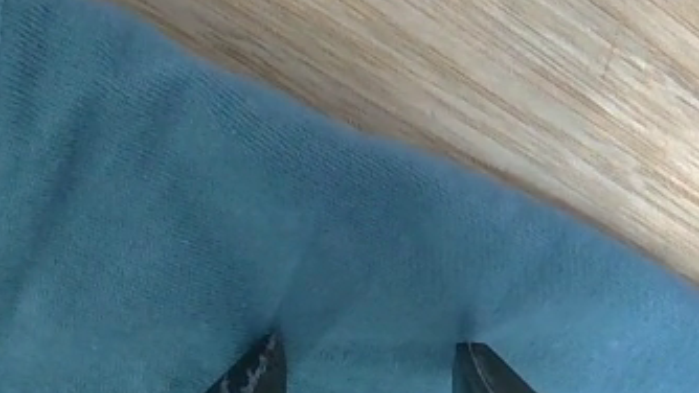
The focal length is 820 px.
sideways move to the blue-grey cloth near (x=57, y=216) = Left 5cm
